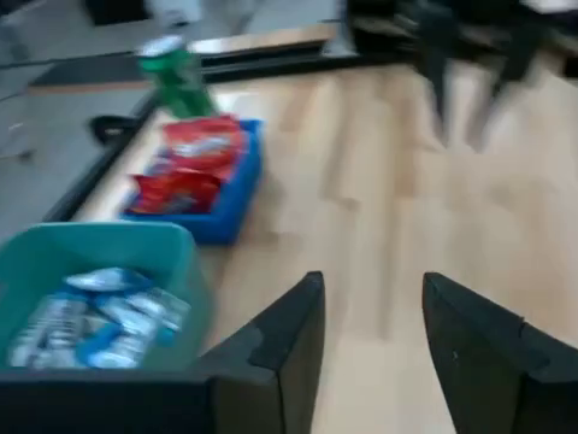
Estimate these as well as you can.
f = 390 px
To reach the teal bin at (55, 251) from the image centre, should the gripper move towards or away from the image's left edge?
Answer:
Towards.
If the arm reached for the image centre instead of the teal bin at (55, 251), which way would it be off from the teal bin at (55, 251), right or left?
Answer:
Right.
